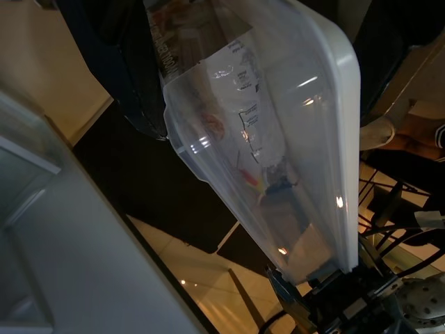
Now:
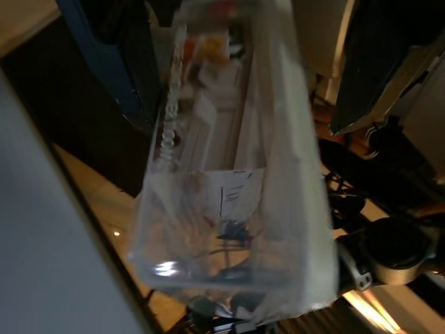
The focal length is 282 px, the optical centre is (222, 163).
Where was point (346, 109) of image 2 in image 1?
on the gripper
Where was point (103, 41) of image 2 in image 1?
on the gripper
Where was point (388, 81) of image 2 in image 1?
on the gripper
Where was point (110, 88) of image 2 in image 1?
on the gripper
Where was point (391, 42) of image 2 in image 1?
on the gripper
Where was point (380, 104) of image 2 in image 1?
on the gripper
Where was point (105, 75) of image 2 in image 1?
on the gripper
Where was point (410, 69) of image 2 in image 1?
on the gripper
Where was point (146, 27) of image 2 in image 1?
on the gripper
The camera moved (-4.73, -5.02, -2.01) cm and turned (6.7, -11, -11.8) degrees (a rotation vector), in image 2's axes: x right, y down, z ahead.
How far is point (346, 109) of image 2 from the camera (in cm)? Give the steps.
In image 1: it moves with the camera, so can't triangulate
Estimated depth: about 9.1 cm
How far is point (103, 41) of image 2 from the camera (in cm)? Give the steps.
In image 1: it moves with the camera, so can't triangulate
Estimated depth: about 6.3 cm
